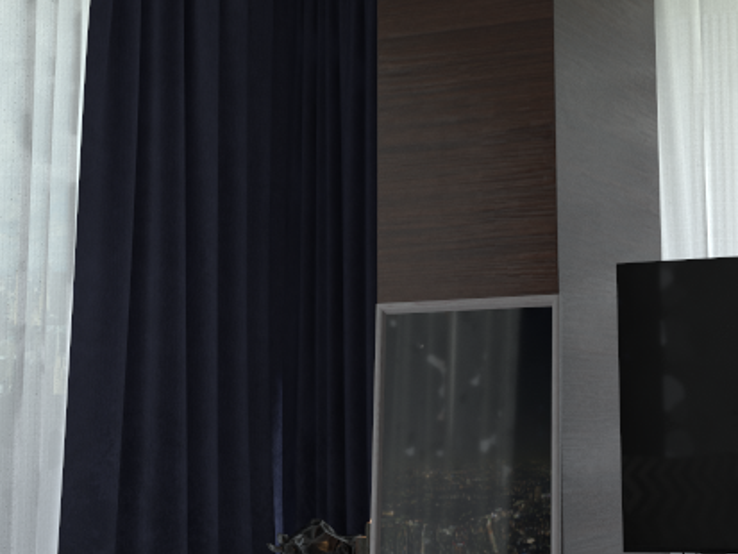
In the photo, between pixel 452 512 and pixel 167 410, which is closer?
pixel 452 512

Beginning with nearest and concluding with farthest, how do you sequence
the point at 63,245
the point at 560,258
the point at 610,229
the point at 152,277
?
the point at 560,258, the point at 610,229, the point at 63,245, the point at 152,277

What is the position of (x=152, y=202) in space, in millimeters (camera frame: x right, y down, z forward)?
(-687, -241, 5156)

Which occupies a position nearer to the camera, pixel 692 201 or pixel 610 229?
pixel 610 229

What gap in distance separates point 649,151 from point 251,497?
205 cm

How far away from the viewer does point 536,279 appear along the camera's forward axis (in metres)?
3.83

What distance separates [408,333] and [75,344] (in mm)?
1293

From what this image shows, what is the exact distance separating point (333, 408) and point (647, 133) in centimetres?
176

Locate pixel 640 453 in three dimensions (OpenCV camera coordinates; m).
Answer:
(0.66, 0.43, 3.82)

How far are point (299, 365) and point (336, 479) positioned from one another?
0.43 metres

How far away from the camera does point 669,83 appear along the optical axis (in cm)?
529

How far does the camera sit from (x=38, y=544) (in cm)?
476

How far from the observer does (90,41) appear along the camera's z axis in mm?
4941

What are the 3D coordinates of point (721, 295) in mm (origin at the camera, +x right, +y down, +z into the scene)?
(848, 47, 3755)

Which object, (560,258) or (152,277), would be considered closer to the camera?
(560,258)

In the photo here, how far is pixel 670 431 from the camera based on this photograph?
12.4 ft

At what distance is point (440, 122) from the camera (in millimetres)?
4000

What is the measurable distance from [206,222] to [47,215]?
2.42 feet

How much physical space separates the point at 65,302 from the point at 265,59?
4.57 feet

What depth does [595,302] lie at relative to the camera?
13.2 ft

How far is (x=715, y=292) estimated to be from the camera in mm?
3763

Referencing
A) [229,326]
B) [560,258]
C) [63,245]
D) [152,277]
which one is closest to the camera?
[560,258]

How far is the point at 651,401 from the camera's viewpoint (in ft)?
12.5
